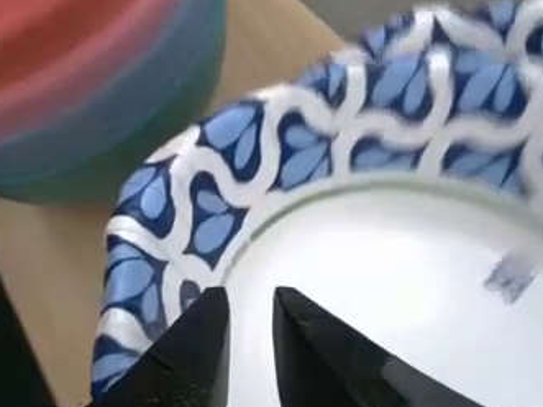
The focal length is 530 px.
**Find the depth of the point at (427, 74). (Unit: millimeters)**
about 174 mm

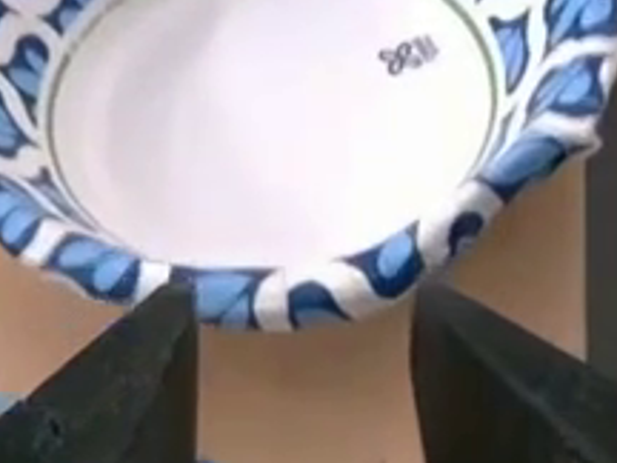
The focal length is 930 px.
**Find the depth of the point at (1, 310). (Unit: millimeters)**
about 248 mm

